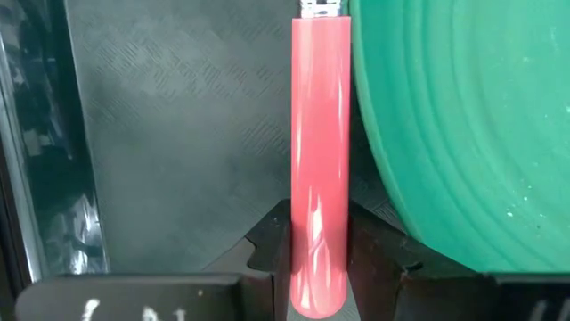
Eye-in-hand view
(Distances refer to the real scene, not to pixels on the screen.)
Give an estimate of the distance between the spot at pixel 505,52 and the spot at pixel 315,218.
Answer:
I get 3.4in.
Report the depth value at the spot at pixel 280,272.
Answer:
2.7in.
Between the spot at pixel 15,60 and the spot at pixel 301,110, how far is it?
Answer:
I'd say 4.9in.
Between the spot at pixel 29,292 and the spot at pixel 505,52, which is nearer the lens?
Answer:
Should be the spot at pixel 29,292.
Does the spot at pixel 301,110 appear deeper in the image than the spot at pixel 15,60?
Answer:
no
